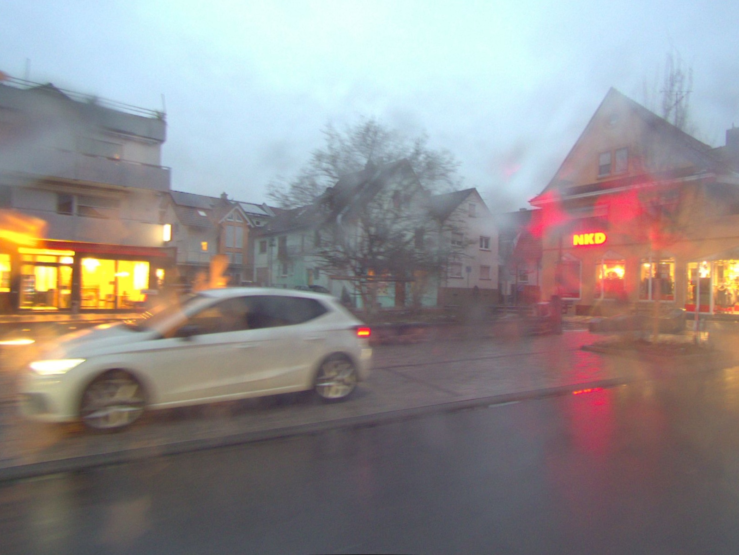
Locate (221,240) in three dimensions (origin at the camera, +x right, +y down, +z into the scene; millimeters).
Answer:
(-14761, -3520, 45350)

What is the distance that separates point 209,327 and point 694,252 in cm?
2628

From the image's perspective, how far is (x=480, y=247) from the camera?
1616 inches

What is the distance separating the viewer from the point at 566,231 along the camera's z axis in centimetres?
2938

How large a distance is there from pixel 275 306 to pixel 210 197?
47.6m

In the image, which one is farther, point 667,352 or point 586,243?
point 586,243

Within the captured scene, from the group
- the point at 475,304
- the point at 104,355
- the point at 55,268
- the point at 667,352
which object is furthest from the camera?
the point at 55,268

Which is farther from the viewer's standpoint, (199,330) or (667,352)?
(667,352)

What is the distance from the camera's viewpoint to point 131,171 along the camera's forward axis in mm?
22747

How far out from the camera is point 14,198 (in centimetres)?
2111

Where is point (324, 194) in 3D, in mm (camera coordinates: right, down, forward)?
(-1356, -2376, 13664)

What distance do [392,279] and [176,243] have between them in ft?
121

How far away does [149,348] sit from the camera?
15.7 ft

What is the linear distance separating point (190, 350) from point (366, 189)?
9866 millimetres

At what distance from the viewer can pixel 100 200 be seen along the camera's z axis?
76.3 ft

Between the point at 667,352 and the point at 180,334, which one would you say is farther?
the point at 667,352

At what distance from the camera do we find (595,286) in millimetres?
28060

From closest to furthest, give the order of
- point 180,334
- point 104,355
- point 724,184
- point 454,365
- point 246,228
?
point 104,355 < point 180,334 < point 454,365 < point 724,184 < point 246,228

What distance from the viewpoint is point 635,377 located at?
8.00 meters

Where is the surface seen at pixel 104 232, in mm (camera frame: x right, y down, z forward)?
(-12862, -2088, 22014)

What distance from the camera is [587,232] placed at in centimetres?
2806

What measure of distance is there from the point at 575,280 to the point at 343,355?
26257mm

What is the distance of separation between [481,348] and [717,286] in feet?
62.9
